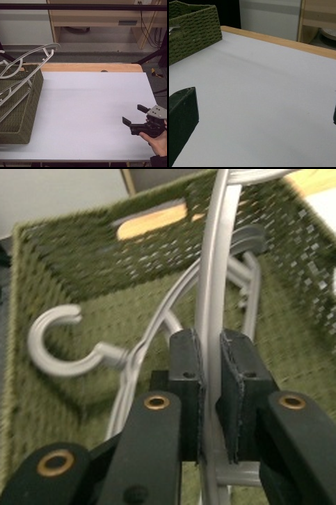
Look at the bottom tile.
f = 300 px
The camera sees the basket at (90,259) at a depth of 34.3 cm.
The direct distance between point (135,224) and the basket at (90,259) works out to 7.9 cm.
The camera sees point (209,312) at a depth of 10.8 cm.
